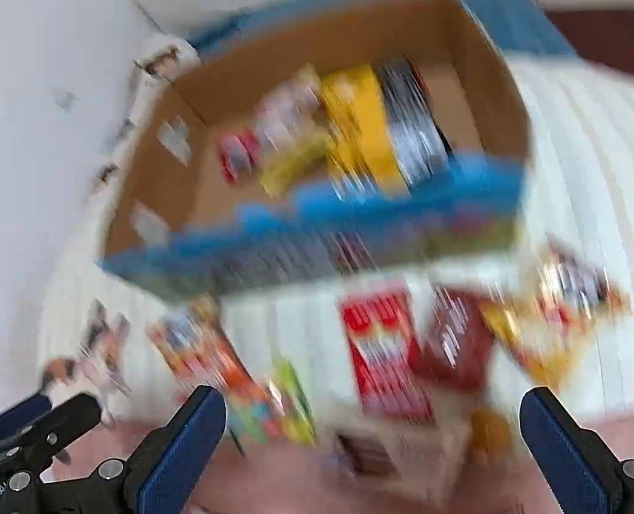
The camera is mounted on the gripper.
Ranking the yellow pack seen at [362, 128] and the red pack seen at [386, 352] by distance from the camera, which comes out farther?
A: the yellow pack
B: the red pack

A

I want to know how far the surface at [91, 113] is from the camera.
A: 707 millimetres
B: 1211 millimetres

B

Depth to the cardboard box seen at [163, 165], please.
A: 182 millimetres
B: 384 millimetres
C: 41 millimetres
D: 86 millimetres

B

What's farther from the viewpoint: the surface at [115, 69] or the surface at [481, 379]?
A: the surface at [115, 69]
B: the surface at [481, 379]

A

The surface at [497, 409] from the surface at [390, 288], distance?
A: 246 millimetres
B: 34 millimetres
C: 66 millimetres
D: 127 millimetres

D

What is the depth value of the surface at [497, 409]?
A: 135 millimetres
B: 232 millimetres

B

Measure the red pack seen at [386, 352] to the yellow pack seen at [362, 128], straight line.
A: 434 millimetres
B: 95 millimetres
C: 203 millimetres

C

